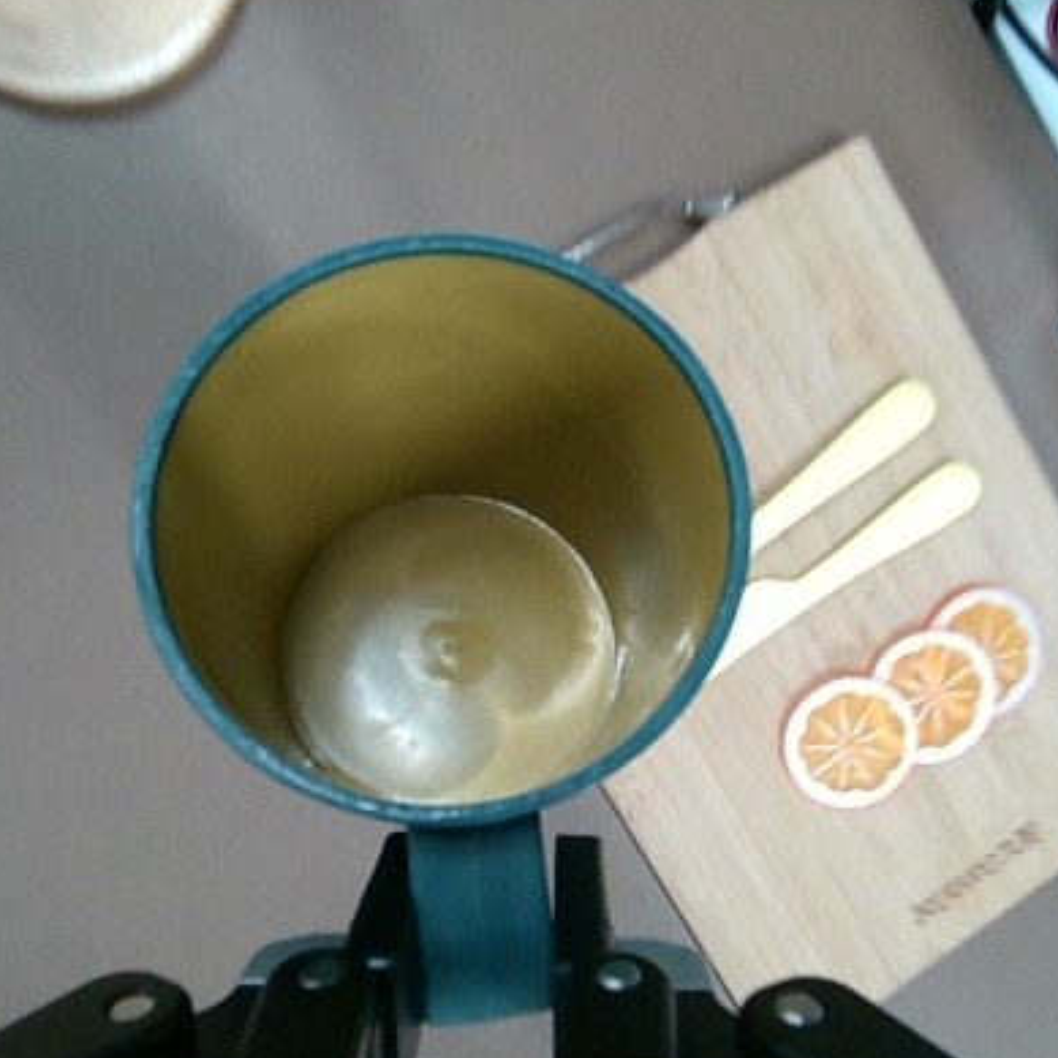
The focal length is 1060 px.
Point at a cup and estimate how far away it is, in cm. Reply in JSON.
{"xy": [444, 493], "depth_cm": 22.4}
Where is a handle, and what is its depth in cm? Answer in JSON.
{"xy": [904, 412], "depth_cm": 44.8}
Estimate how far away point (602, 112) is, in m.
0.445
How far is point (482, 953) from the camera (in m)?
0.137
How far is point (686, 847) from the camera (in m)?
0.444
